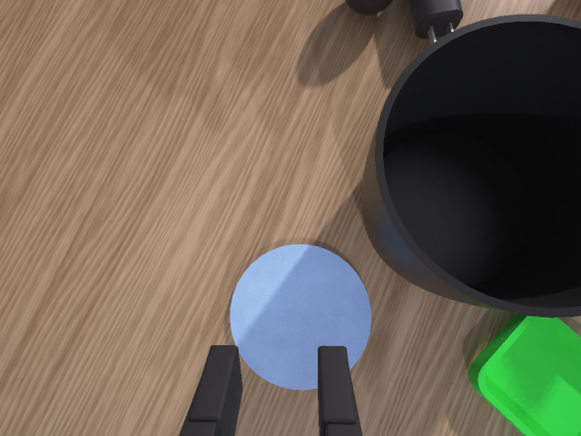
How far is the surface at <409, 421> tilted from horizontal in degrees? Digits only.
0
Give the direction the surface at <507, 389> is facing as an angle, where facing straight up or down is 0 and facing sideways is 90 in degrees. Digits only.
0
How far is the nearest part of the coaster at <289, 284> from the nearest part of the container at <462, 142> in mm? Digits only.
18
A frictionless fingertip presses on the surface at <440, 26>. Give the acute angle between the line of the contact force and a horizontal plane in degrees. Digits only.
0
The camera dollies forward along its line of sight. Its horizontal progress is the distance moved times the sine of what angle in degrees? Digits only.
11
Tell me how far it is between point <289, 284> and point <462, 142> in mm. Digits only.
150
